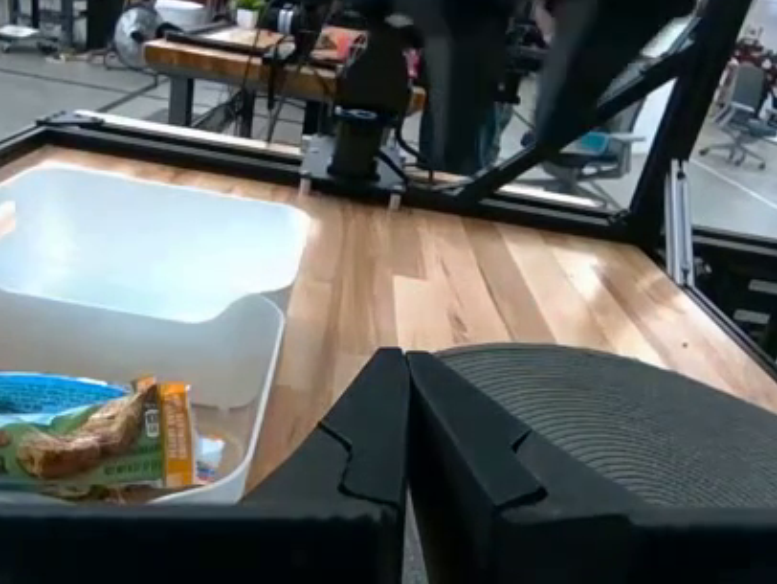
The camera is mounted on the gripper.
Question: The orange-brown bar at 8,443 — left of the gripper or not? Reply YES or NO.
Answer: YES

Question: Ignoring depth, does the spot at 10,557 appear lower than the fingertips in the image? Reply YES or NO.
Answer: YES

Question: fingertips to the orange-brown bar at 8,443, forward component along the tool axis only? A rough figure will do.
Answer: 10 cm

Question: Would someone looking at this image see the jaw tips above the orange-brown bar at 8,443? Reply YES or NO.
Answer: YES

